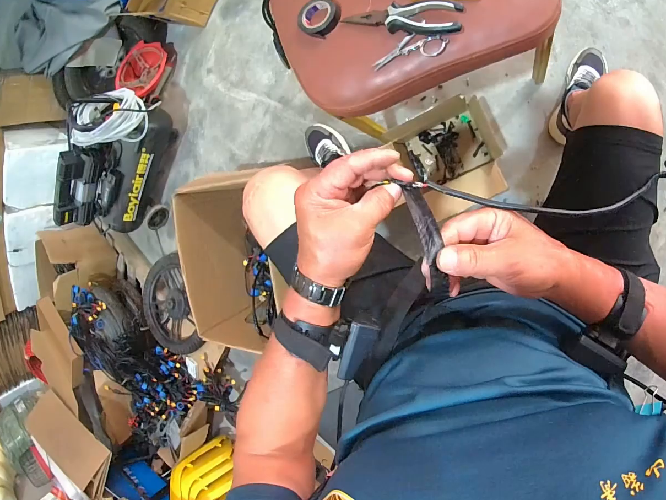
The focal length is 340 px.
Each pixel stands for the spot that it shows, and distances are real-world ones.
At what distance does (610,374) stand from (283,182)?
1.488ft

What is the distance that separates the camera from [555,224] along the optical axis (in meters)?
0.36

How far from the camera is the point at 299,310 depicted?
1.008 ft

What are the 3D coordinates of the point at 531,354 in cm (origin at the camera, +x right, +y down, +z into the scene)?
(16.8, 9.4, 24.8)

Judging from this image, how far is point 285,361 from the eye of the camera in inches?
12.37

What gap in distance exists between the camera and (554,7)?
10.56 inches

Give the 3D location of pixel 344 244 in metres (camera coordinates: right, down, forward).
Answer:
(0.009, -0.004, 0.278)

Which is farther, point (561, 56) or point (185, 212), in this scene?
point (185, 212)

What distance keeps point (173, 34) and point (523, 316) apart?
1558 millimetres

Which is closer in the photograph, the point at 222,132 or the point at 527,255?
the point at 527,255

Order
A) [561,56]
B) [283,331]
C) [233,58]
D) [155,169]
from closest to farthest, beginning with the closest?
[283,331]
[561,56]
[233,58]
[155,169]

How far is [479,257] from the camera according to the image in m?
0.24

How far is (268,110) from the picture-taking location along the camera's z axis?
38.65 inches

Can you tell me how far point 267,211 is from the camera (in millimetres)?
451

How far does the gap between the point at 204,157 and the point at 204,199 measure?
0.979ft

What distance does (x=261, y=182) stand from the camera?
1.500 feet

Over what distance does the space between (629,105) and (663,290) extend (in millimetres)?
201

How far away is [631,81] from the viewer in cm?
22.6

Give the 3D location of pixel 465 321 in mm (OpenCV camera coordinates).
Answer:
(140, 78, 337)

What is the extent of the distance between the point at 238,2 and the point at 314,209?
1.18m

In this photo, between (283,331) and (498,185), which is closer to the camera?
(283,331)

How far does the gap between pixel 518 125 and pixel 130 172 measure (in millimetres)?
1236

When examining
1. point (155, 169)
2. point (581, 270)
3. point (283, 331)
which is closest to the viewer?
point (581, 270)
